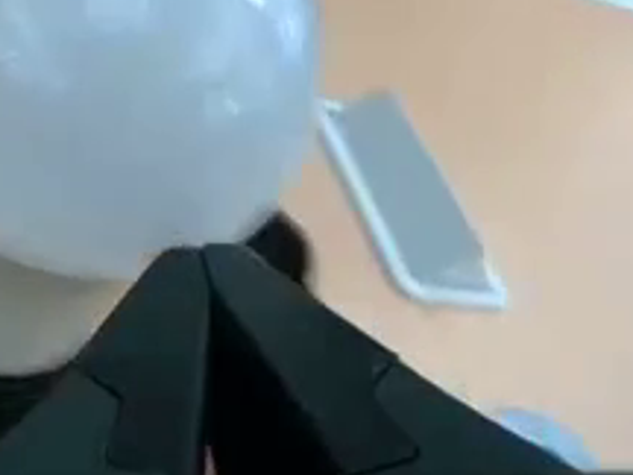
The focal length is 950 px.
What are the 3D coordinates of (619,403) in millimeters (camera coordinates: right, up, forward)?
(173, -95, 620)

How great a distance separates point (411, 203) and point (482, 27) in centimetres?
41.9

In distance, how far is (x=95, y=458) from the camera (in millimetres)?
61

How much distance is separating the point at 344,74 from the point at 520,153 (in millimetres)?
159

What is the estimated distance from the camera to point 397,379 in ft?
0.251

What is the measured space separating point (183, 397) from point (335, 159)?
0.595 meters

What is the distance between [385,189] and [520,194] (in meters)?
0.159

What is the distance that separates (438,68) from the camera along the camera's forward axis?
0.862 m

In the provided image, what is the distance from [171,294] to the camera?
0.294 ft

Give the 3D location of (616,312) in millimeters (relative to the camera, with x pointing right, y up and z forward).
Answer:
(196, -47, 697)

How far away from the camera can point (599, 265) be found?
73.4 centimetres

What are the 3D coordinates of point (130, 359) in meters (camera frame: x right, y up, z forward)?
(-0.015, -0.010, 0.075)

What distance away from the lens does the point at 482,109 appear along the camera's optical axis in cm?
84.1

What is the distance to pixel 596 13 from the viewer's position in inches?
47.36

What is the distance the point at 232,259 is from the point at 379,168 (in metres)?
0.555

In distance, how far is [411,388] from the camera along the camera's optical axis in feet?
0.246

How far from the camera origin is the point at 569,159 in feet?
2.782

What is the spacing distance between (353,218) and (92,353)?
21.63 inches
